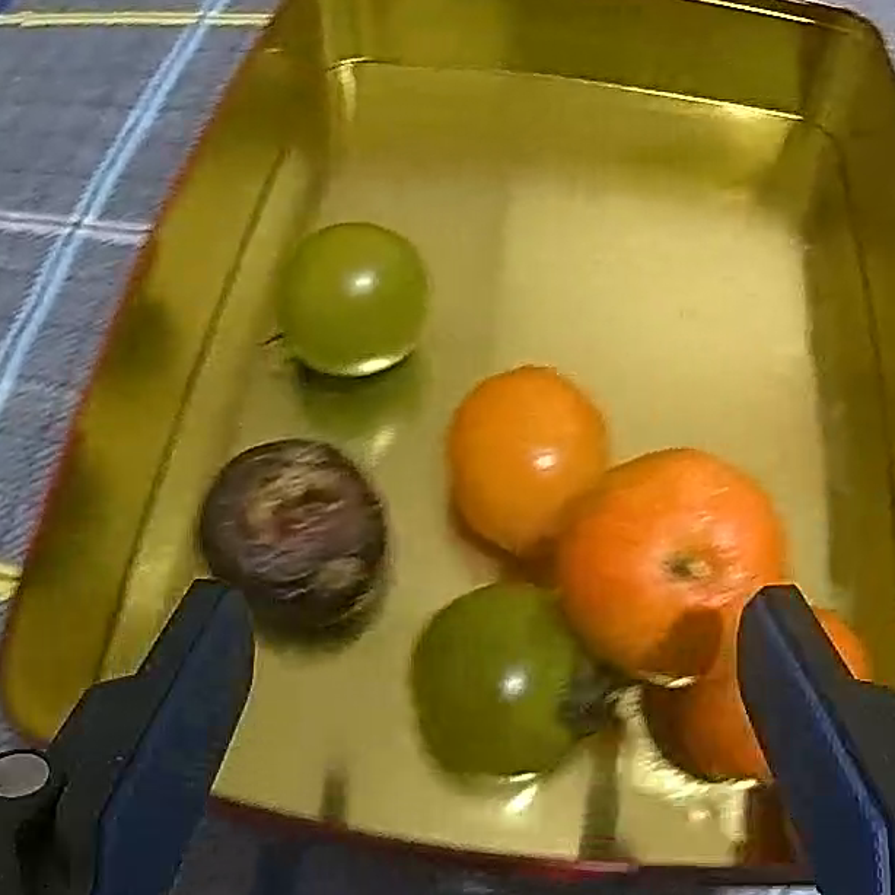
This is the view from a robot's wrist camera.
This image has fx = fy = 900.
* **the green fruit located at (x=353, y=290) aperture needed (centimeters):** 3
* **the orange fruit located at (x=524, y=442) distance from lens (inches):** 7
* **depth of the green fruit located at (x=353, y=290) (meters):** 0.20
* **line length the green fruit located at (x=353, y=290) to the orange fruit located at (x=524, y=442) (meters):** 0.05
